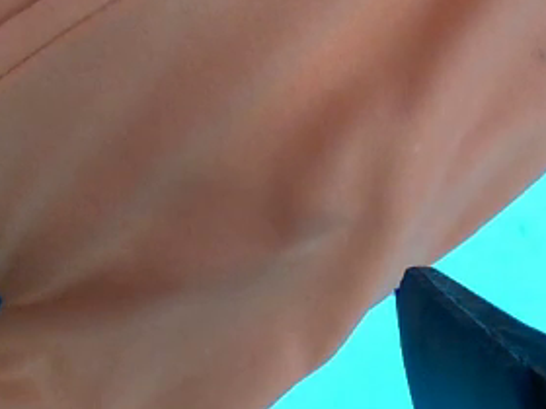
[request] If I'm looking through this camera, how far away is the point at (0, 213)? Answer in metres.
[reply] 0.131 m
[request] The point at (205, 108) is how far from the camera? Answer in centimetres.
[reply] 14.0 cm
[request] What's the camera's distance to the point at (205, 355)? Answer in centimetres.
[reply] 16.4 cm
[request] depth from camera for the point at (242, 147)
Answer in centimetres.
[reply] 14.9 cm
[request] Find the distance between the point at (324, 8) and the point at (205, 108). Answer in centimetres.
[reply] 2.9 cm
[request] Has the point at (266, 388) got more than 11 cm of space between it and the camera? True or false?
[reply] True
